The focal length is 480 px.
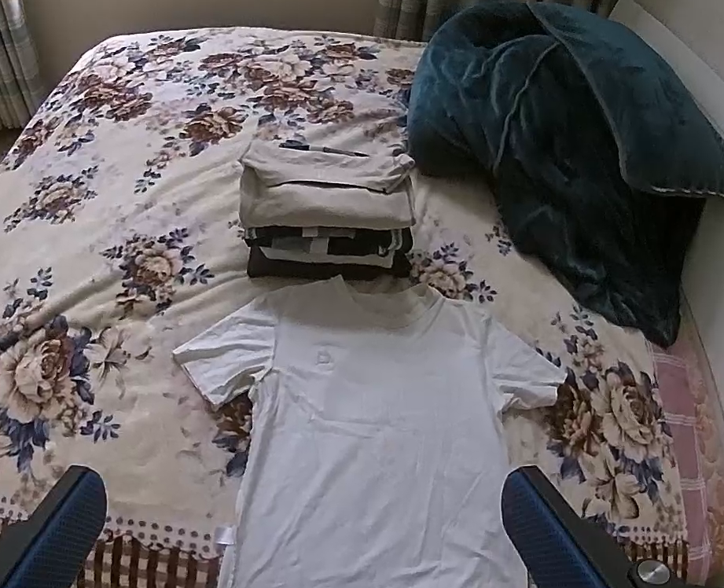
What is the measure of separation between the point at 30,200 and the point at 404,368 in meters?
0.897

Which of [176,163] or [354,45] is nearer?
[176,163]

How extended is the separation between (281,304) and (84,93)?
0.958 meters

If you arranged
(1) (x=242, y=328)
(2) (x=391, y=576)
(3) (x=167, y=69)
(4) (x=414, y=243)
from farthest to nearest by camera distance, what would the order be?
(3) (x=167, y=69) → (4) (x=414, y=243) → (1) (x=242, y=328) → (2) (x=391, y=576)

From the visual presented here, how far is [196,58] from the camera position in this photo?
1291mm

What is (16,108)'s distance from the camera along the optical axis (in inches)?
62.78

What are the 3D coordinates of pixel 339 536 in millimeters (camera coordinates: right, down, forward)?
(-23, 331, 597)

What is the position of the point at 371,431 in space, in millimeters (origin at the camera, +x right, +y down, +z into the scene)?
(17, 208, 706)

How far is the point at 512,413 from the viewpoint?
767 millimetres

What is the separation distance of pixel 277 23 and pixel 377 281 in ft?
4.290

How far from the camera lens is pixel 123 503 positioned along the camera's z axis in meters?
0.569

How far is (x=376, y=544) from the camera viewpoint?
1.958ft

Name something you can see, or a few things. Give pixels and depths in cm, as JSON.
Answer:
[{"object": "white T-shirt", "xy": [377, 463], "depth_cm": 67.4}, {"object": "plush teal blanket", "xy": [566, 164], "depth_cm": 97.3}]

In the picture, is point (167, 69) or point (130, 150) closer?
point (130, 150)

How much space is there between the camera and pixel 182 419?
66.9 centimetres

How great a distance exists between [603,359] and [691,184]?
439 millimetres

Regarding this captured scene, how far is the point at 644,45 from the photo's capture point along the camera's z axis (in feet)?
3.288

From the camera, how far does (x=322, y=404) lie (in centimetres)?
72.2
